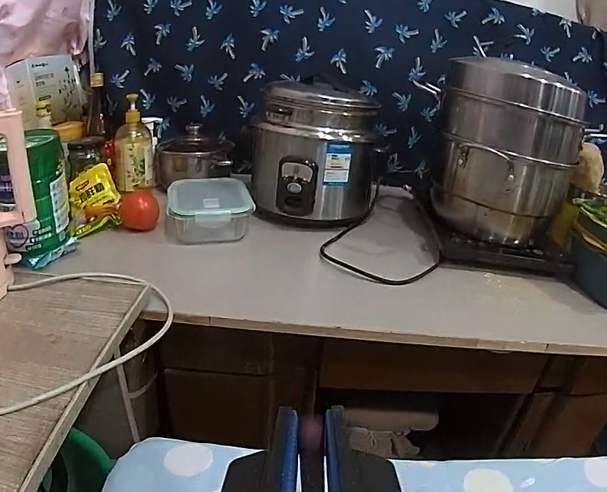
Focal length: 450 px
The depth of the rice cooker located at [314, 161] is 31.0 inches.
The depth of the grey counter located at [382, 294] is 25.8 inches.
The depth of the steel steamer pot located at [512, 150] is 26.9 inches.
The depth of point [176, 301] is 23.3 inches.
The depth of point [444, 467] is 15.8 inches.
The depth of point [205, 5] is 37.2 inches.
